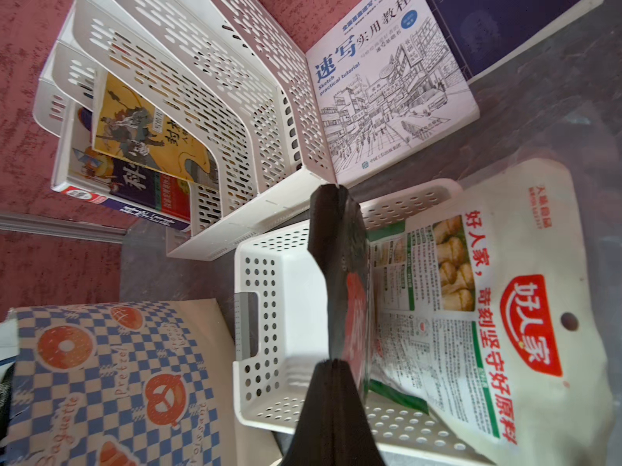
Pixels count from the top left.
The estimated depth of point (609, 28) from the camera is 22.7cm.
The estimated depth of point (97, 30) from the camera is 34.4cm.
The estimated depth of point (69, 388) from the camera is 25.9cm.
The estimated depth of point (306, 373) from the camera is 37.3cm.
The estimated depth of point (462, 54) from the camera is 29.8cm.
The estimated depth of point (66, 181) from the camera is 33.3cm.
